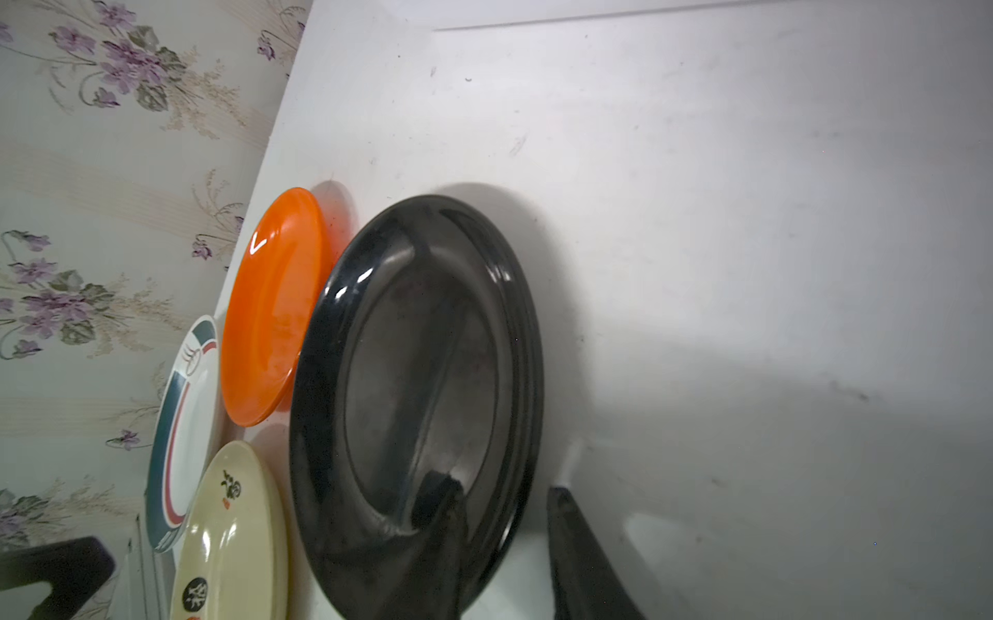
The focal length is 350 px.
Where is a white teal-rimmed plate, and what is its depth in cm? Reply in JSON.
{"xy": [187, 427], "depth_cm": 32.7}
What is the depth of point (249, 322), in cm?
26.0
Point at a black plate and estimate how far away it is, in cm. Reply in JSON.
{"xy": [419, 388], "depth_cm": 14.1}
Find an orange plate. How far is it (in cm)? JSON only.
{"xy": [287, 261], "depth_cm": 25.0}
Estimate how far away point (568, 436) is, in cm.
10.5
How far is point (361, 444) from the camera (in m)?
0.157
